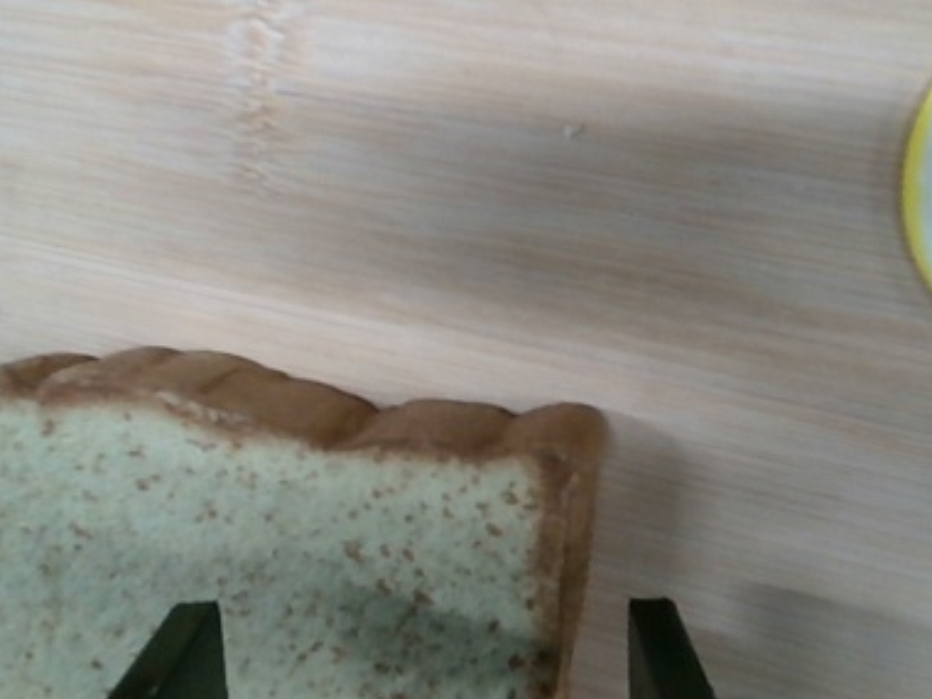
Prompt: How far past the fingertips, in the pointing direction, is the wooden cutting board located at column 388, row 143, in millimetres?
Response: 9 mm

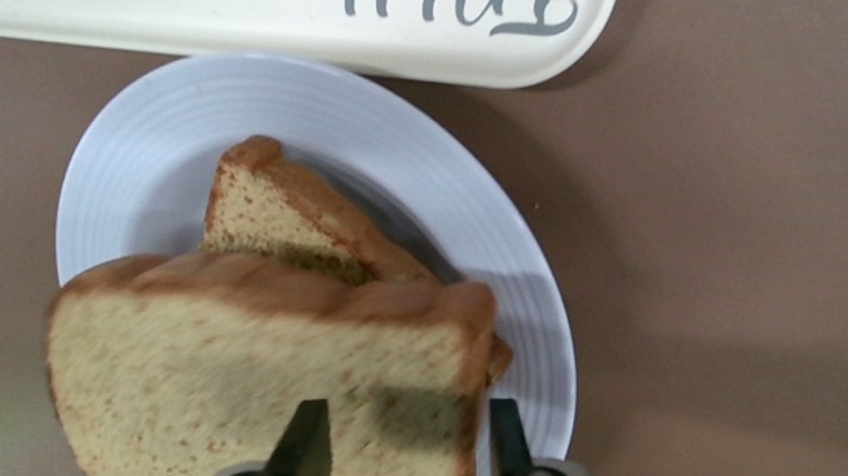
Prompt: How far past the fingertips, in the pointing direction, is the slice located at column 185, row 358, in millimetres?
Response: 17 mm

